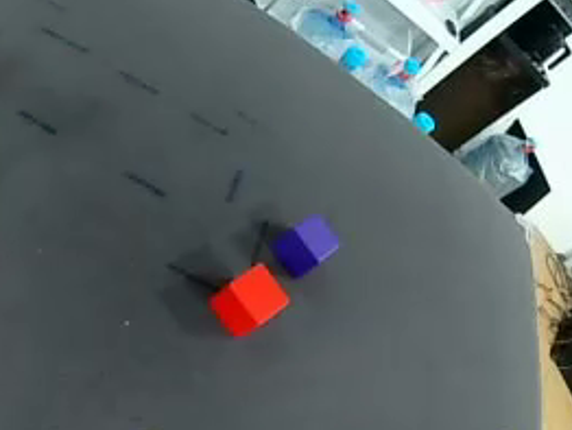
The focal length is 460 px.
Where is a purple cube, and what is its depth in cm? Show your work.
Location: (302, 247)
Endpoints: (280, 263), (329, 230)
Apparent span = √((329 − 280)² + (263 − 230)²) = 59 px
Physical span ≈ 4.2 cm
Depth = focal length × physical span ÷ apparent span = 460 × 4.2 ÷ 59 = 32.7 cm
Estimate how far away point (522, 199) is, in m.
1.997
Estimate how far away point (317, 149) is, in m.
0.410
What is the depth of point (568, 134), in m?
2.045
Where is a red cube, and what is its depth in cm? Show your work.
Location: (254, 295)
Endpoints: (222, 319), (278, 282)
Apparent span = √((278 − 222)² + (319 − 282)²) = 67 px
Physical span ≈ 4.1 cm
Depth = focal length × physical span ÷ apparent span = 460 × 4.1 ÷ 67 = 28.1 cm
